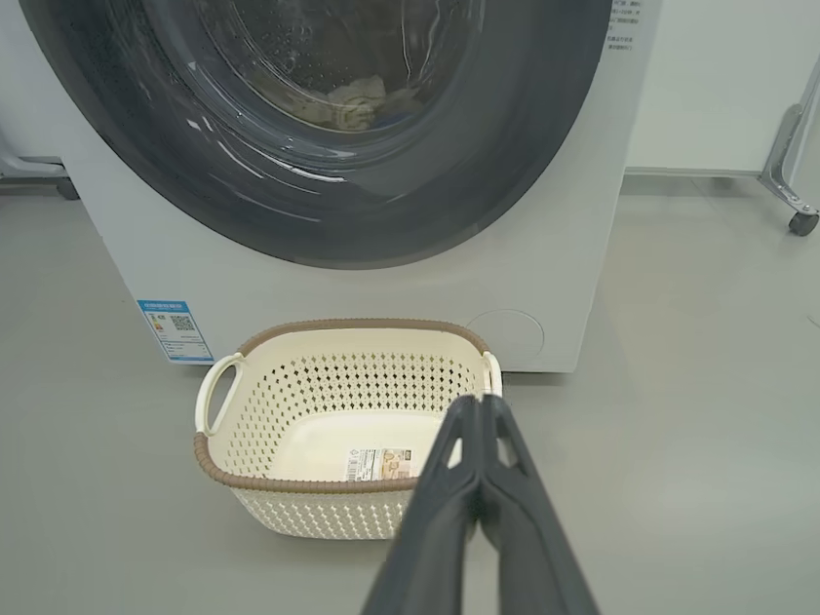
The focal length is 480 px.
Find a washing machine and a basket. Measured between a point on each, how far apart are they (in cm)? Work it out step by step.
Washing machine: pixel (343, 157), depth ≈ 48.3 cm
Basket: pixel (317, 440), depth ≈ 60.9 cm
Gap across the image ≈ 32.2 cm
Depth gap = 60.9 - 48.3 = 12.6 cm
Distance = √(gap across the image² + depth gap²) = √(32.2² + 12.6²) = 34.6 cm
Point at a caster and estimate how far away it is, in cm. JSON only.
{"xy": [802, 222], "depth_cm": 104.9}
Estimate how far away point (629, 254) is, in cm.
97.0
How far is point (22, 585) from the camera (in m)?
0.464
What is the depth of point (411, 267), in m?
0.555
